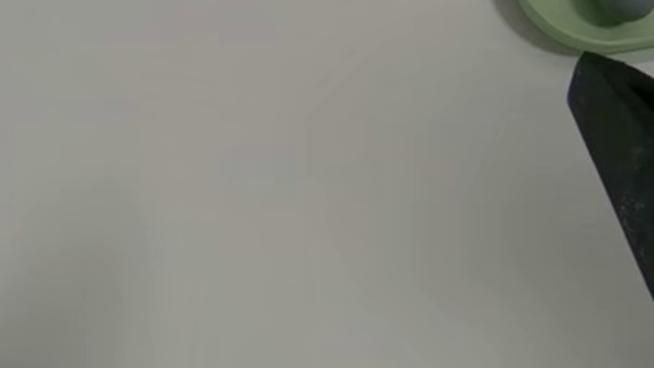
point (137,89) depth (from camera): 13.4 inches
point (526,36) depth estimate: 14.4 inches
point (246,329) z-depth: 12.2 inches
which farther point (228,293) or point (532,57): Point (532,57)
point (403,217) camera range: 13.0 inches
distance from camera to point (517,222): 13.2 inches
